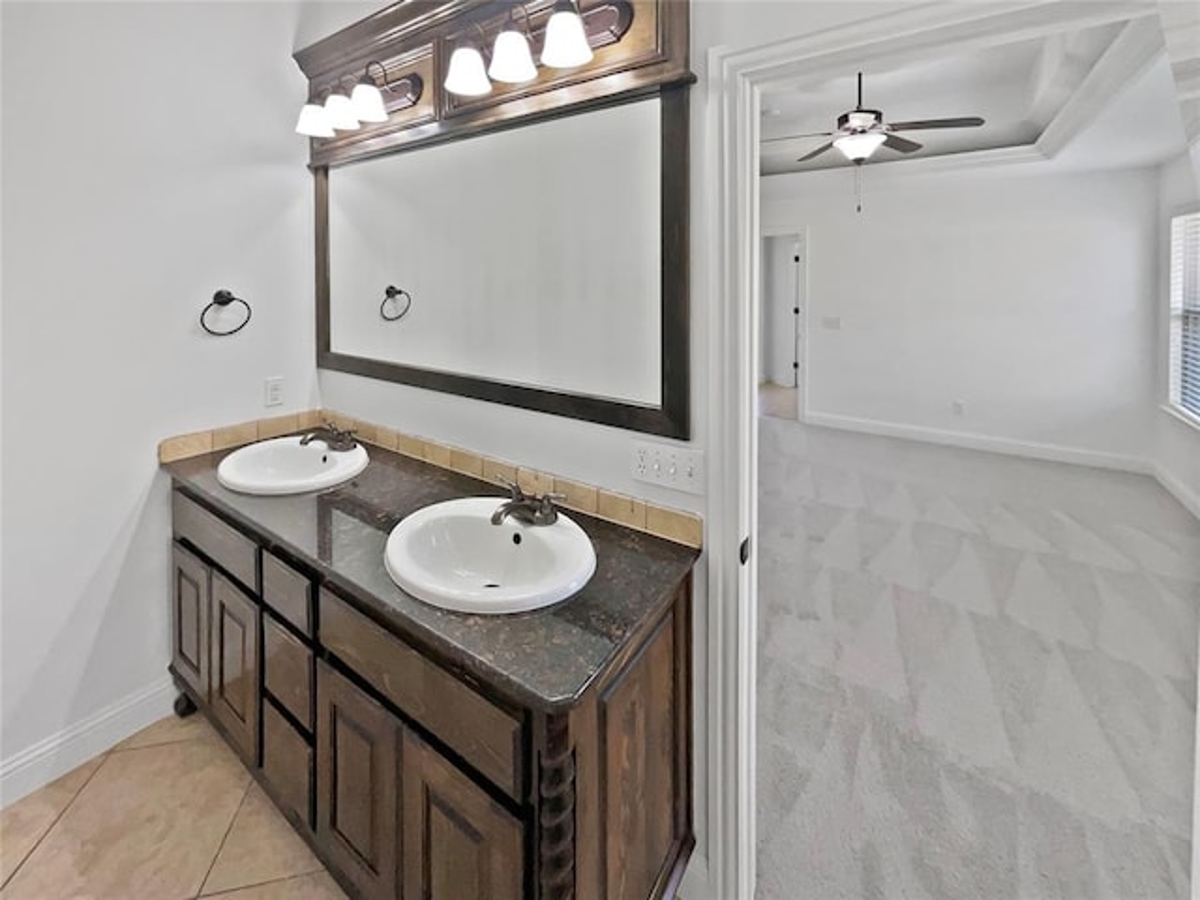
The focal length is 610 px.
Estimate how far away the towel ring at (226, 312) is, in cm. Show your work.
Endpoints: (238, 296), (213, 336)
Real span ≈ 17.2 cm
Apparent span = √((238 − 213)² + (336 − 296)²) = 47 px
Depth = focal length × real span ÷ apparent span = 610 × 17.2 ÷ 47 = 223.2 cm
